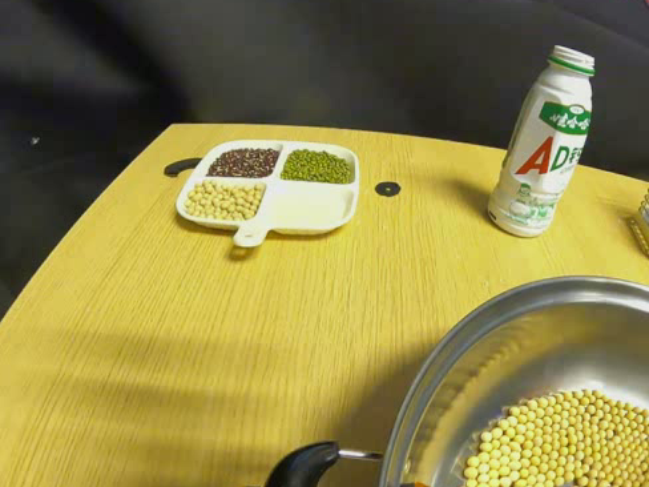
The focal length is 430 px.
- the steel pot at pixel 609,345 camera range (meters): 0.212
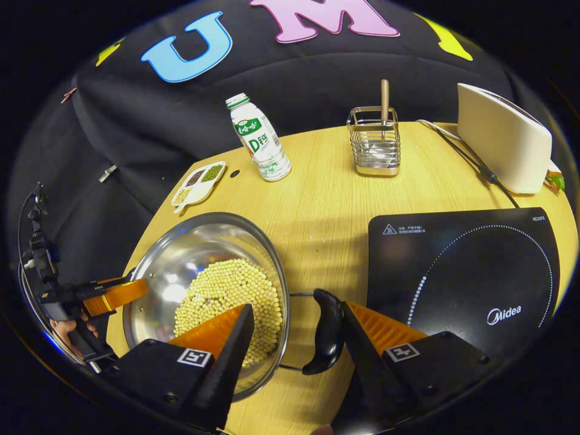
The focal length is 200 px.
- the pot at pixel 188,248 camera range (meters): 0.252
